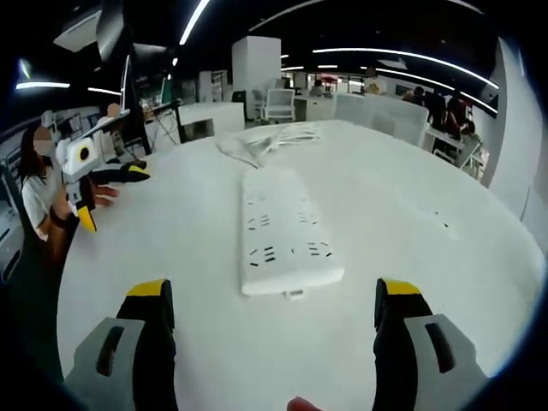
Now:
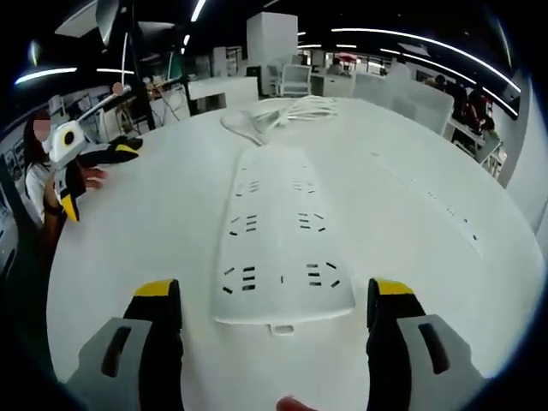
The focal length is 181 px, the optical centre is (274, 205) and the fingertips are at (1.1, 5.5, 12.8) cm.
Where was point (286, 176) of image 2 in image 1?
[282, 193]
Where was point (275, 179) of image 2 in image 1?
[276, 193]
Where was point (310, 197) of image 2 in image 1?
[304, 210]
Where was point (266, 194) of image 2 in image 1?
[269, 208]
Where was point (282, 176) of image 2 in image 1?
[281, 191]
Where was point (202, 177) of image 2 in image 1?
[211, 195]
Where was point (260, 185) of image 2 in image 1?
[265, 198]
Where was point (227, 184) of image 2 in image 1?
[234, 200]
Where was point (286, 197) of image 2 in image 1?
[285, 210]
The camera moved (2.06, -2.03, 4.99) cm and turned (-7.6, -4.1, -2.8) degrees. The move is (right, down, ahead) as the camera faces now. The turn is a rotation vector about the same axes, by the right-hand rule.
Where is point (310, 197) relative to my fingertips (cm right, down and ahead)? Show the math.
Same point in image 1: (304, 210)
Lens distortion: small
Without the rotation = (304, 210) rotated by (7.6, 4.1, 2.8) degrees = (318, 188)
Shift in y = 188 - 197 = -9 px, too small to triangulate
Estimated depth ≈ 16.4 cm
Right of the camera = (x - centre x) × depth / focal length = (310 - 274) × 16.4 / 181 = 3.3 cm
Down from the camera = (y - centre y) × depth / focal length = (197 - 205) × 16.4 / 181 = -0.7 cm
From the fingertips = (right, down, depth) - fingertips = (3.3, -0.7, 16.4) - (1.1, 5.5, 12.8) = (2.2, -6.2, 3.6) cm
Would the fingertips close on that exact spot? no
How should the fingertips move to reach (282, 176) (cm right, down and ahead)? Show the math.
Same point in image 1: (281, 191)
Lens distortion: small
Without the rotation = (281, 191) rotated by (7.6, 4.1, 2.8) degrees = (296, 167)
Shift in x = 296 - 282 = 14 px
Pixels from centre = 296 - 274 = 22 px
Depth = (focal length × move right - pixels from centre × move ahead) / shift = (181 × 2.06 - 22 × 4.99) / 14 = (372.86 - 109.78) / 14 = 263.08 / 14 = 18.8 cm
Right of the camera = (x - centre x) × depth / focal length = (282 - 274) × 18.8 / 181 = 0.8 cm
Down from the camera = (y - centre y) × depth / focal length = (176 - 205) × 18.8 / 181 = -3.0 cm
From the fingertips = (right, down, depth) - fingertips = (0.8, -3.0, 18.8) - (1.1, 5.5, 12.8) = (-0.3, -8.5, 6.0) cm
Would the fingertips close on that exact spot? no
